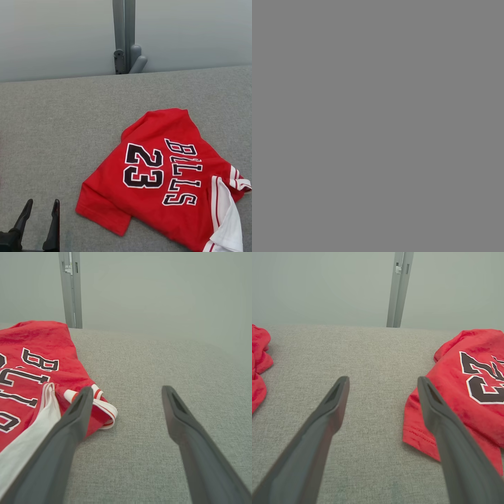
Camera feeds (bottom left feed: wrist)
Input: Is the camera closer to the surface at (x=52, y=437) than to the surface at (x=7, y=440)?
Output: Yes
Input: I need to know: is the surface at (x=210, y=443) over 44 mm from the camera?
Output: Yes
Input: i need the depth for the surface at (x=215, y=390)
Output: 291 mm
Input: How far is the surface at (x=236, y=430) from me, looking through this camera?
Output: 229 mm
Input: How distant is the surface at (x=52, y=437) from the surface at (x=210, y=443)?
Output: 64 mm
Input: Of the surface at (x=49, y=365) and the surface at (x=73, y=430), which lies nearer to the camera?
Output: The surface at (x=73, y=430)
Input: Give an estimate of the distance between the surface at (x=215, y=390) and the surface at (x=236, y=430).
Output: 79 mm
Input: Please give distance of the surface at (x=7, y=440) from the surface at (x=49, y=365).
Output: 116 mm
